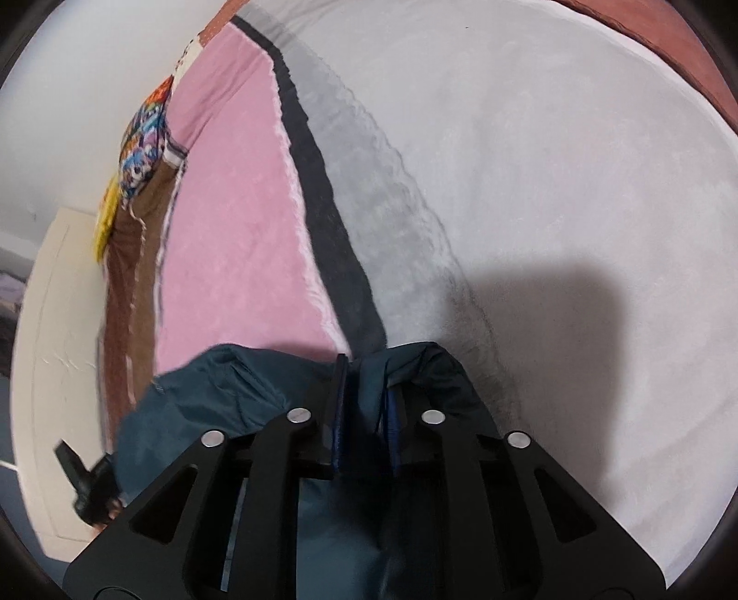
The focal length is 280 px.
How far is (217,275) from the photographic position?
27.1 cm

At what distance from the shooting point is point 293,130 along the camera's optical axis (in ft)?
0.842

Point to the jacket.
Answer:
(208, 406)

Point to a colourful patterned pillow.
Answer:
(143,153)

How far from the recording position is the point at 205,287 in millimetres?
285

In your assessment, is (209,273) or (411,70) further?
(209,273)

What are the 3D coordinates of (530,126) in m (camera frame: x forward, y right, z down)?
(0.125, 0.098, -0.102)

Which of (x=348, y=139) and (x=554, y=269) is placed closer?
(x=554, y=269)

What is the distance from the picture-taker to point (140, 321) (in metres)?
0.501

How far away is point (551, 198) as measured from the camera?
0.115 m

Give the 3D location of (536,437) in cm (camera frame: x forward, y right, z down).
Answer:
(10.0, 7.7, 6.4)

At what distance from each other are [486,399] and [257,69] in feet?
2.558

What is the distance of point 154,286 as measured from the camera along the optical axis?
45.9cm

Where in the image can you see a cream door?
[56, 369]

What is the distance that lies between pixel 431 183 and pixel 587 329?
118mm

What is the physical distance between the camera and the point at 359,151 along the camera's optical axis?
193 mm

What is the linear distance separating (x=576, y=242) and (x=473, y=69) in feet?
0.514

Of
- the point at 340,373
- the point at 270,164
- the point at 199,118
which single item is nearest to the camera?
the point at 340,373

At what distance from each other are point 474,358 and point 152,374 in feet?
1.712

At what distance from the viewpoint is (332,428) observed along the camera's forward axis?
74mm
